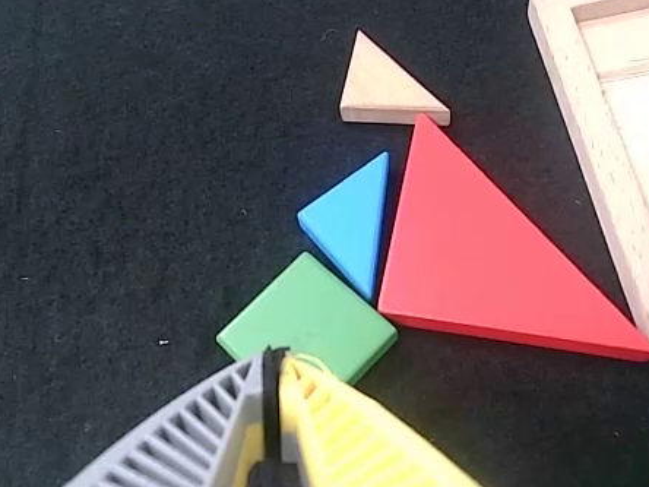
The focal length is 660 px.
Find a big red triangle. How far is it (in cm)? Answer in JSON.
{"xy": [488, 258], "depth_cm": 16.9}
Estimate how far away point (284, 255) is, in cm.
18.9
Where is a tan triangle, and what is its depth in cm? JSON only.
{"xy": [386, 85], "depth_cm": 20.1}
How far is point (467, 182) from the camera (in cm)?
18.0
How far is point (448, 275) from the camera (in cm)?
16.9
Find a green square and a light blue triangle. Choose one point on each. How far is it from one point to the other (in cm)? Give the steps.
Green square: at (307, 325), depth ≈ 16.9 cm
Light blue triangle: at (350, 220), depth ≈ 18.0 cm
Offset across the image ≈ 3.0 cm
Depth offset = 18.0 - 16.9 = 1.1 cm
Straight-line distance = √(offset across the image² + depth offset²) = √(3.0² + 1.1²) = 3.2 cm
